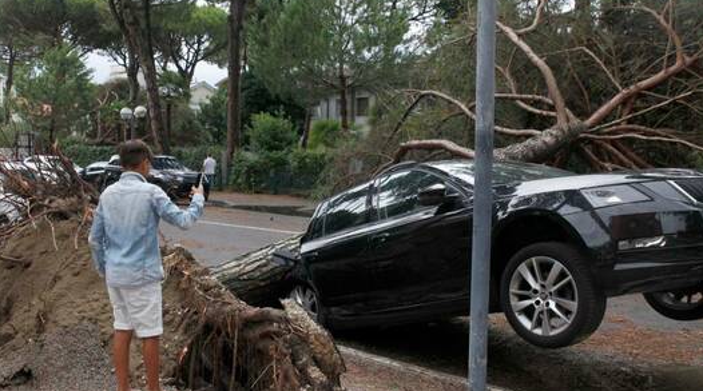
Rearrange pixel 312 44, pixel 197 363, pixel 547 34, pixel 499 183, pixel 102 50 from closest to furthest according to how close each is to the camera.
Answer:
pixel 197 363 < pixel 499 183 < pixel 547 34 < pixel 312 44 < pixel 102 50

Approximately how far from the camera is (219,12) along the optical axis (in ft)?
188

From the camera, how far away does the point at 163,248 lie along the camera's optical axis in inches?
223

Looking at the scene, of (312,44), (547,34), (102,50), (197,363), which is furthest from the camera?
(102,50)

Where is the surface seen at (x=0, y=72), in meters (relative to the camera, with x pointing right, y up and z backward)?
(-26.52, 9.30, -59.49)

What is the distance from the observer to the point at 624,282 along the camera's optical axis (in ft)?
16.2

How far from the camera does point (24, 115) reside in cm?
885

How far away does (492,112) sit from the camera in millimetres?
4613

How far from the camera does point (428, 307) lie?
6082mm

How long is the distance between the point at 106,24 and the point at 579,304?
4826cm

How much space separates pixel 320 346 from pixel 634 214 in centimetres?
221

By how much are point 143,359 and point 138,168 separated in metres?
1.07

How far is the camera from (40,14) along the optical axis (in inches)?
2019

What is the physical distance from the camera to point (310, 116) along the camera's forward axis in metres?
41.6

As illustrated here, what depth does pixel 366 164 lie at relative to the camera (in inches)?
557

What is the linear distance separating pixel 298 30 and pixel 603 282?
28.4 m

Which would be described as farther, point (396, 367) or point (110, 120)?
point (110, 120)

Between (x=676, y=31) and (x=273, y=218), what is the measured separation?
11.7 meters

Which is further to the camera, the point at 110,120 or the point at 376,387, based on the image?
the point at 110,120

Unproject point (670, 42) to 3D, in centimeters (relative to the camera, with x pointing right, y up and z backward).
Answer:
(477, 230, -1210)

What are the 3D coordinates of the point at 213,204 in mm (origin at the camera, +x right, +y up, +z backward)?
(-4635, -313, -26535)

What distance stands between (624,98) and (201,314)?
919 cm

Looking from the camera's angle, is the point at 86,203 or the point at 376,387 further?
the point at 86,203
